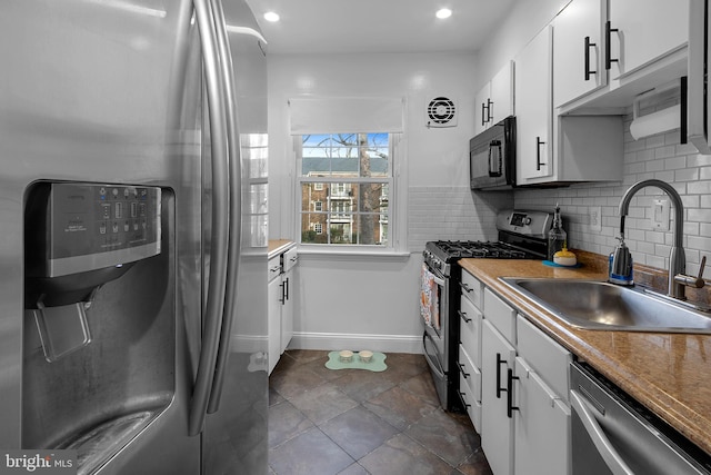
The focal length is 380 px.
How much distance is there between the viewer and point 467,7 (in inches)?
99.8

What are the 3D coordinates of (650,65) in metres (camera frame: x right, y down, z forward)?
(0.95, -0.56, 1.23)

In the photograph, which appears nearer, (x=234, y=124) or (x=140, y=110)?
(x=140, y=110)

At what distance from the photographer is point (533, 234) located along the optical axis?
249cm

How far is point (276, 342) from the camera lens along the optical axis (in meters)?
2.64

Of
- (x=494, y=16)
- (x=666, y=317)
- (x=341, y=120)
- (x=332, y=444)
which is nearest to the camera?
(x=666, y=317)

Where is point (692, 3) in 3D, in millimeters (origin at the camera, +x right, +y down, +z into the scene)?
(734, -508, 829)

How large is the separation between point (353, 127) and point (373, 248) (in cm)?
105

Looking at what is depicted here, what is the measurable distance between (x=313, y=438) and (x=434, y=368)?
3.11ft

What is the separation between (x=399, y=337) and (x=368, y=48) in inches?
95.9

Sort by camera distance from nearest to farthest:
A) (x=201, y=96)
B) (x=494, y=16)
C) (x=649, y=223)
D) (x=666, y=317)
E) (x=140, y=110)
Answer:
(x=140, y=110) → (x=201, y=96) → (x=666, y=317) → (x=649, y=223) → (x=494, y=16)

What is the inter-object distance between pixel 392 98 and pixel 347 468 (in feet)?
8.83

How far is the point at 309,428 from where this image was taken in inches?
83.4

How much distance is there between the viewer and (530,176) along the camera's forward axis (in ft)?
7.05

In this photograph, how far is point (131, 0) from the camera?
54 cm

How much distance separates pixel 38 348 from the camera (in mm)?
478

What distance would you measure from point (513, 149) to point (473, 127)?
2.99 feet

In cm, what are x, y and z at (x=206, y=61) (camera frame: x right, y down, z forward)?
(-26, -30, 66)

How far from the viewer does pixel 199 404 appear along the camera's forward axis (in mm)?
693

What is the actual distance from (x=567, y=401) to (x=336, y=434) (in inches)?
54.4

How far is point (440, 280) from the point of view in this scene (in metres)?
2.42

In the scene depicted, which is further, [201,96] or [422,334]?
[422,334]

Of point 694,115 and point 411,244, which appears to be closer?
point 694,115
